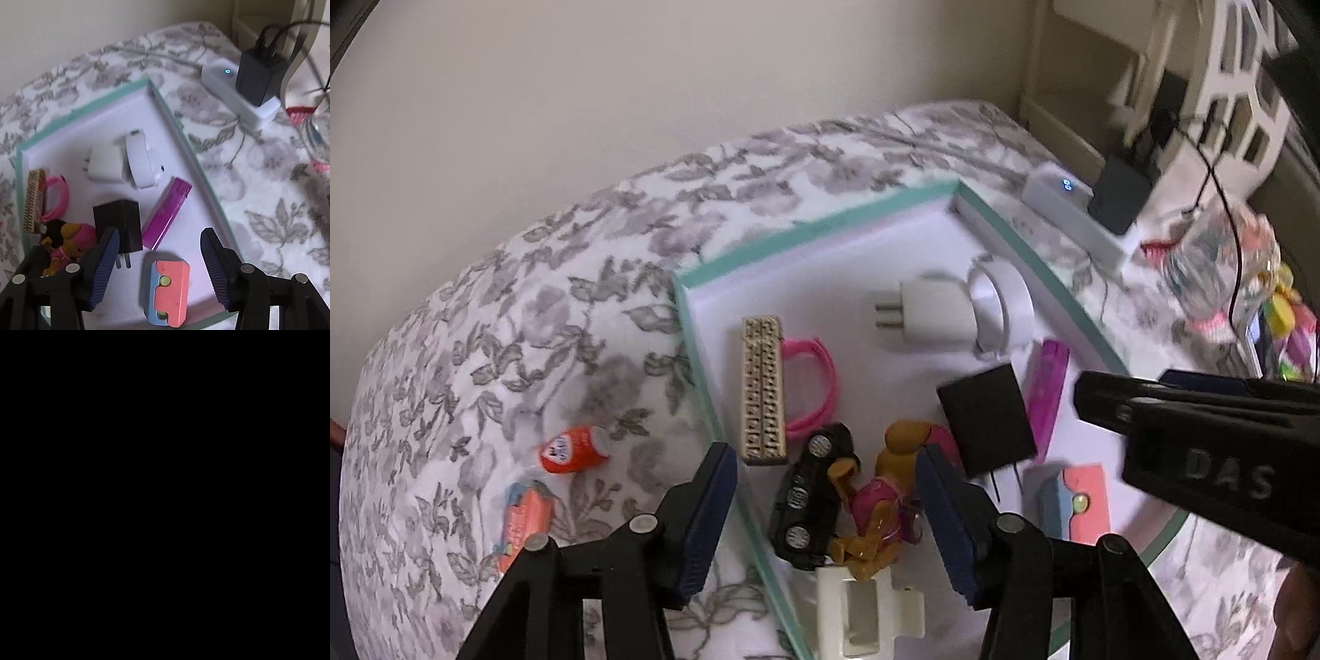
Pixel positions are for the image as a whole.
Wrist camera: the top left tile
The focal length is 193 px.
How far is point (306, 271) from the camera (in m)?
0.154
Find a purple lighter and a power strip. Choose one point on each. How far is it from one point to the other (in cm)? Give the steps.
Purple lighter: at (167, 214), depth ≈ 19.3 cm
Power strip: at (242, 101), depth ≈ 20.6 cm
Difference across the image ≈ 16.1 cm
Depth difference = 20.6 − 19.3 = 1.3 cm
Straight-line distance = √(difference across the image² + depth difference²) = √(16.1² + 1.3²) = 16.2 cm
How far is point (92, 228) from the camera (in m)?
0.183
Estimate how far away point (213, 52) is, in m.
0.279
